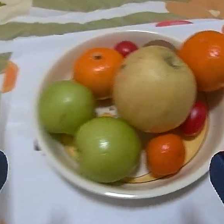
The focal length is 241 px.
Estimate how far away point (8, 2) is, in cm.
75.4
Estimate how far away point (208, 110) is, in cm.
23.6
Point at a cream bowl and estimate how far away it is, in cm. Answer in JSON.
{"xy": [222, 113], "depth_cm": 21.3}
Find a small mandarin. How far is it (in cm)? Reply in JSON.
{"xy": [165, 159], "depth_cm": 18.3}
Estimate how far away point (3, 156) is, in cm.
10.6
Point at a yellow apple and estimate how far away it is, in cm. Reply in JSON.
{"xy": [154, 89], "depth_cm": 17.2}
